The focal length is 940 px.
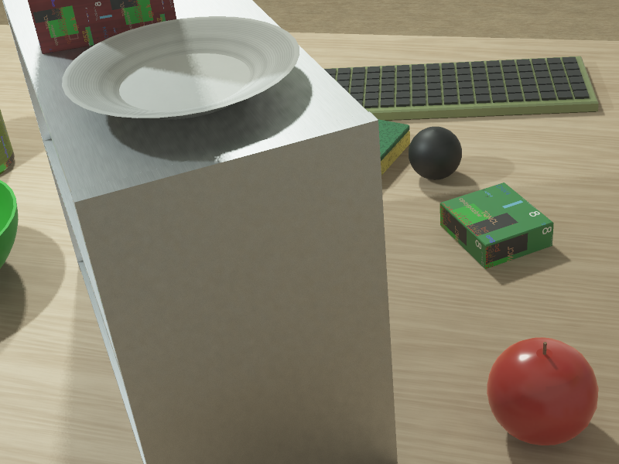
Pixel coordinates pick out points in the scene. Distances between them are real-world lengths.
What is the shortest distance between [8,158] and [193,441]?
61.7 centimetres

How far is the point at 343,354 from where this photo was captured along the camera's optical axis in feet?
2.01

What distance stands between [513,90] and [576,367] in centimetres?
54.1

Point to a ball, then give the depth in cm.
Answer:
(435,153), 97.1 cm

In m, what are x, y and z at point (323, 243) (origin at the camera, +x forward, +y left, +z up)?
(0.561, -0.008, -0.007)

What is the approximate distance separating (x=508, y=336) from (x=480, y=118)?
390 mm

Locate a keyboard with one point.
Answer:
(470, 88)

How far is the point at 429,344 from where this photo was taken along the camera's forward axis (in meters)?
0.79

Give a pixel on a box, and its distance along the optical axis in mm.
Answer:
(496,225), 880 mm

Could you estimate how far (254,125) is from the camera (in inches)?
21.24

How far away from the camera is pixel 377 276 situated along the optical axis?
590mm

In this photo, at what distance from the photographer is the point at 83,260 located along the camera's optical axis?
0.68 metres

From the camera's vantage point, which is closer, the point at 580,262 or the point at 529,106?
the point at 580,262

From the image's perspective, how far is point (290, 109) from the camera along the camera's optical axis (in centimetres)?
55.2

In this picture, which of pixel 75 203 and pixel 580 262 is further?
pixel 580 262

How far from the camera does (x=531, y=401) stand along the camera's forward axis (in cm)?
65.1

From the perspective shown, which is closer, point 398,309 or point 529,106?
point 398,309

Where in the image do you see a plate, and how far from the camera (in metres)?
(180, 67), 0.606 metres

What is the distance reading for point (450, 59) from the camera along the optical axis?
49.44 inches

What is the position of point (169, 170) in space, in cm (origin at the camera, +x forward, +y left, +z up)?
(50.5, 7.5, 3.3)

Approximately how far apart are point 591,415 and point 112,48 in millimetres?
417
